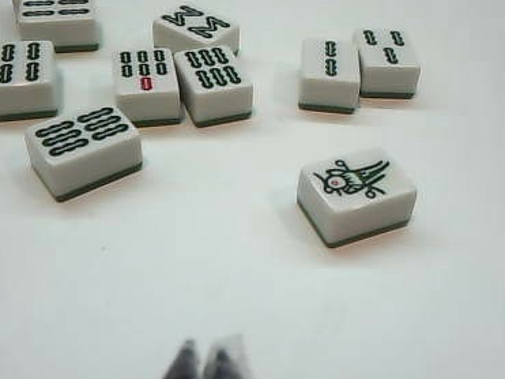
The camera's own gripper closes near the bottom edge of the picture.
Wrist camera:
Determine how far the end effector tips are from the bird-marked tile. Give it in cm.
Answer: About 17.6 centimetres
